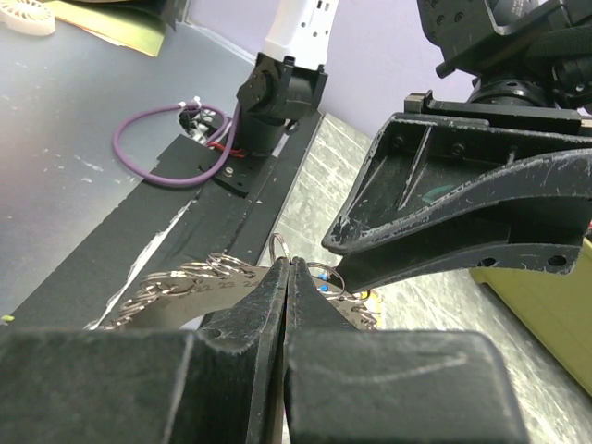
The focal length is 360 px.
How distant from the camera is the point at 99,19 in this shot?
1.814ft

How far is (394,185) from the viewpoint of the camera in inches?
6.89

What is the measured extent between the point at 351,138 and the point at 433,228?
0.559 m

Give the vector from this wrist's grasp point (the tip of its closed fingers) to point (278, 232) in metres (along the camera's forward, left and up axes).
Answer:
(0.304, 0.025, 0.003)

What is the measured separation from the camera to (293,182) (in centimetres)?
53.8

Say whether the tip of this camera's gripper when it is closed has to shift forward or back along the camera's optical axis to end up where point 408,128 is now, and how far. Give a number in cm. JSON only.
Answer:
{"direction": "forward", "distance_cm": 3.4}

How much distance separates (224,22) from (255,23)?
2.53 inches

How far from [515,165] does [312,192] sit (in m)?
0.397

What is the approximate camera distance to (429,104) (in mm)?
191

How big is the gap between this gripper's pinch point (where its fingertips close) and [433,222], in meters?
0.064

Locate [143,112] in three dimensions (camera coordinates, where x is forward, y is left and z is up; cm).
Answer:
(46.8, 20.6, 14.0)

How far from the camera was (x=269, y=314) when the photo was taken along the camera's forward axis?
8.7 centimetres

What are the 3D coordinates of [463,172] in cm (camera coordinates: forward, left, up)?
(17.1, -7.6, 2.3)

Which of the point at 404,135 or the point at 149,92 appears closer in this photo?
the point at 404,135

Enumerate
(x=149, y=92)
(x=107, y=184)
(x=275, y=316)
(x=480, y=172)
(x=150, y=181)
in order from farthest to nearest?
1. (x=149, y=92)
2. (x=150, y=181)
3. (x=107, y=184)
4. (x=480, y=172)
5. (x=275, y=316)

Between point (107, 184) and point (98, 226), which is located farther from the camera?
point (107, 184)

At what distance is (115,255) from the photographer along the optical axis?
0.330 m

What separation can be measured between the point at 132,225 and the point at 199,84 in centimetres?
31.1

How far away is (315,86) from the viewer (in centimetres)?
43.7

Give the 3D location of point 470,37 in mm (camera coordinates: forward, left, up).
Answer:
(228, -106, 116)

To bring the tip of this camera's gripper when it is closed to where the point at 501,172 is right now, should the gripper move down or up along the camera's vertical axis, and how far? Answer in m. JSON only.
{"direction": "up", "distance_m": 0.039}

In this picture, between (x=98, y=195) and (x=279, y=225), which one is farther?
(x=279, y=225)

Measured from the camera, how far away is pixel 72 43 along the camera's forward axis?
0.495m

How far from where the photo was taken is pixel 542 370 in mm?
529

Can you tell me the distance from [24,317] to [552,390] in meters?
0.633

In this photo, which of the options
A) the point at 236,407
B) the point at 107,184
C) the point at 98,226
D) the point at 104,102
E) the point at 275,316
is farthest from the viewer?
the point at 104,102
